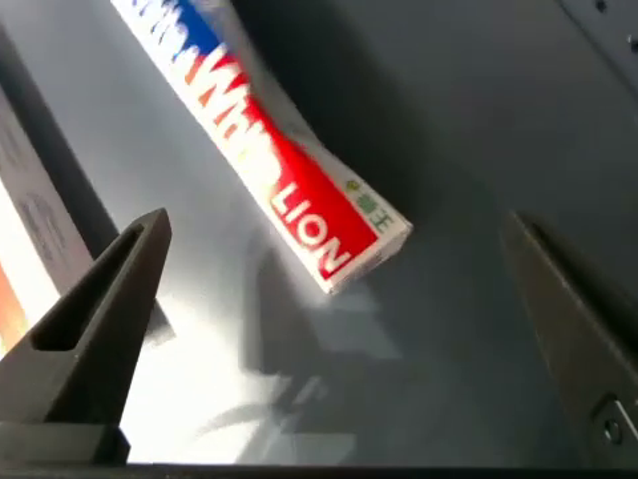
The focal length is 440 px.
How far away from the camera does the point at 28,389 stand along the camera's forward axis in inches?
2.61

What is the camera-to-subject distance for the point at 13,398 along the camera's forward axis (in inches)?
2.56

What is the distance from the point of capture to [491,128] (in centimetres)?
20.8

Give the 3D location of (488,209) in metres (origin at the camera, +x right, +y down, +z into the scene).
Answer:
(0.076, -0.013, 0.199)

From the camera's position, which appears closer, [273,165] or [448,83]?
[273,165]

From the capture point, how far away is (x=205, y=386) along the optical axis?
0.590ft

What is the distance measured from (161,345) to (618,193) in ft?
0.709

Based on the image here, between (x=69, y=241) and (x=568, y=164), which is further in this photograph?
(x=568, y=164)

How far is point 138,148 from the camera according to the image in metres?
0.198

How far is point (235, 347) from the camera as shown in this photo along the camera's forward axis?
18.3 centimetres

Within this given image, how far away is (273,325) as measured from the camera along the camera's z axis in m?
0.186

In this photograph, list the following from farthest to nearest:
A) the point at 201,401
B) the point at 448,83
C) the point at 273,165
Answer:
the point at 448,83 → the point at 201,401 → the point at 273,165

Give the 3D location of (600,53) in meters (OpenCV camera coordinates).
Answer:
(0.137, -0.091, 0.216)

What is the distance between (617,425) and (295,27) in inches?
8.11

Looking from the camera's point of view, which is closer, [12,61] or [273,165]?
[273,165]

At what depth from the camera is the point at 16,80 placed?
0.661ft

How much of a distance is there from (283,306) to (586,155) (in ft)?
0.516

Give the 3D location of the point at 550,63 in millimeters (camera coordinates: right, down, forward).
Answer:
(113, -86, 215)

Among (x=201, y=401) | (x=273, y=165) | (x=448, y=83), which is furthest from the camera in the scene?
(x=448, y=83)

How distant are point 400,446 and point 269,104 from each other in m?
0.144

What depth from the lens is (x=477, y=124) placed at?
0.208 metres

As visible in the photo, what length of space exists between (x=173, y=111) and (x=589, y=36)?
0.207 meters

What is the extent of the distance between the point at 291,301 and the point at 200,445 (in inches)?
2.75
